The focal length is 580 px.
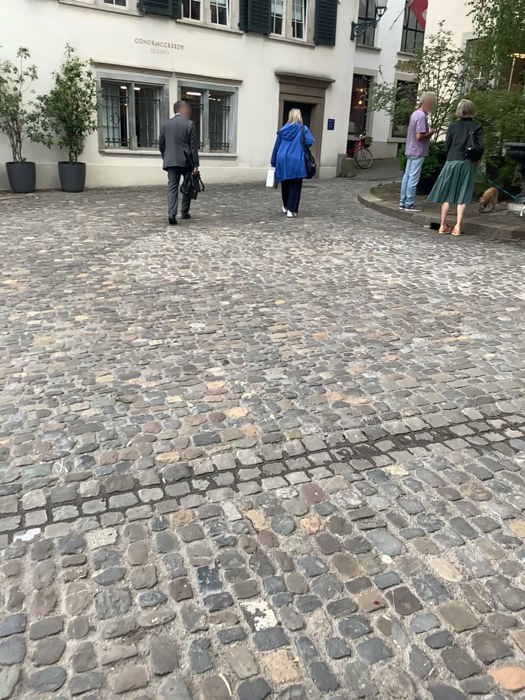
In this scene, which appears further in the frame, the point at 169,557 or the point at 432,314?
the point at 432,314

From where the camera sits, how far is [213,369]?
11.3ft

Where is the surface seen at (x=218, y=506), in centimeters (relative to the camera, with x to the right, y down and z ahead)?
(-16, 63, 224)

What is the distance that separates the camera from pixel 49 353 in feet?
12.0

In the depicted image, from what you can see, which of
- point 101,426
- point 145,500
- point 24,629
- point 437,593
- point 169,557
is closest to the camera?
point 24,629

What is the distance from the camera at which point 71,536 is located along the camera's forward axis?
2066mm

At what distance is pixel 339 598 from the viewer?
5.83 feet

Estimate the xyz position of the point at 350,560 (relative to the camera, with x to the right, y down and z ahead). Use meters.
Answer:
(0.29, 0.72, 1.94)

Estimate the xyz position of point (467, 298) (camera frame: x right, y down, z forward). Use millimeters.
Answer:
(1708, -367, 4844)

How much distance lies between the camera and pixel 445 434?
2768 mm

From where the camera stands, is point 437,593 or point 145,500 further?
point 145,500

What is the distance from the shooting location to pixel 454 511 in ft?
7.19

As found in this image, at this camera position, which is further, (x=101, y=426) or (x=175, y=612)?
(x=101, y=426)

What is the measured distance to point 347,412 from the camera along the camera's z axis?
2.96 meters

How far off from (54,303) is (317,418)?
8.62 feet

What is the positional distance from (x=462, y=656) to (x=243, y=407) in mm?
1626

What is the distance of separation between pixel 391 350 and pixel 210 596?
231cm

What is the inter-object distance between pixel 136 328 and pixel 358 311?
5.47 feet

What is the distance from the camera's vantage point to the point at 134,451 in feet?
8.54

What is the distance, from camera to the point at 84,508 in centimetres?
222

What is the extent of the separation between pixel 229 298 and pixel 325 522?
289 cm

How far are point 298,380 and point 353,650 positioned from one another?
5.97 ft

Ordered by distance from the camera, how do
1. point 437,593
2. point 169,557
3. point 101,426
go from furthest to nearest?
point 101,426 → point 169,557 → point 437,593
